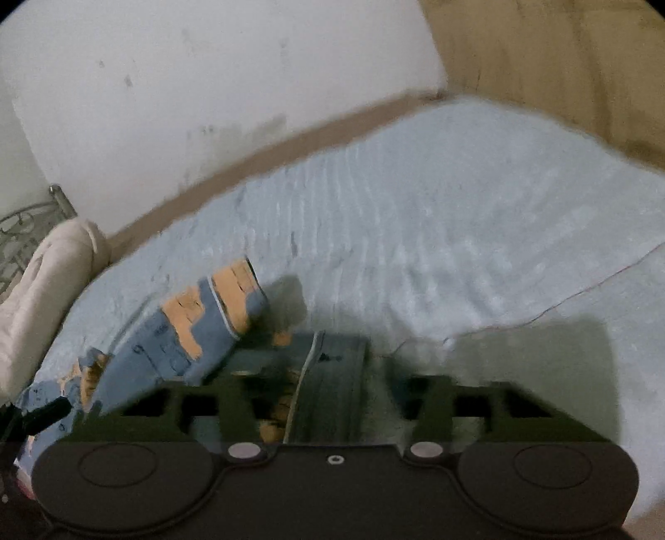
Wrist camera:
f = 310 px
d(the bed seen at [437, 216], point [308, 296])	137 mm
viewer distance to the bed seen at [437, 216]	271 mm
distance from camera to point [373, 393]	148 mm
